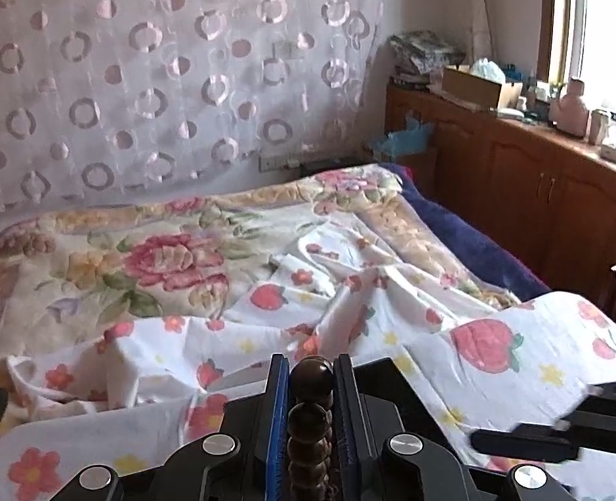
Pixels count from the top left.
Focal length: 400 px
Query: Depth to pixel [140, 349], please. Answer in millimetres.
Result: 598
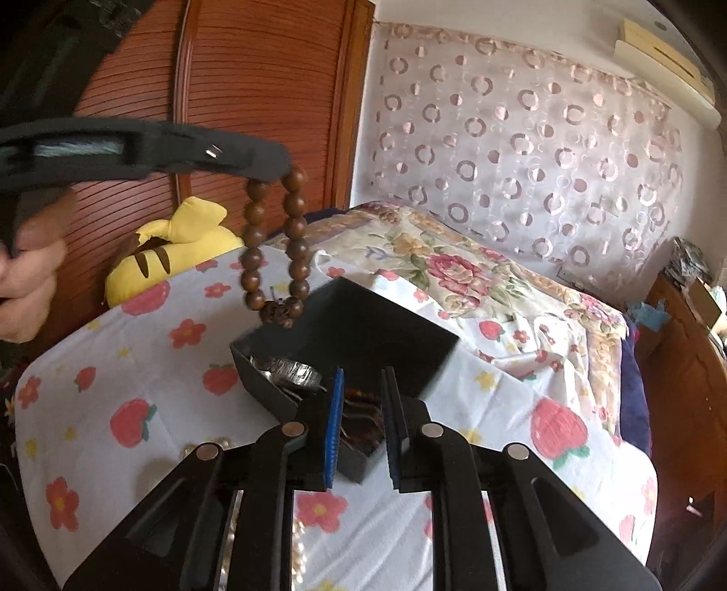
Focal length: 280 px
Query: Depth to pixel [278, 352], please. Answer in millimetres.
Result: 235
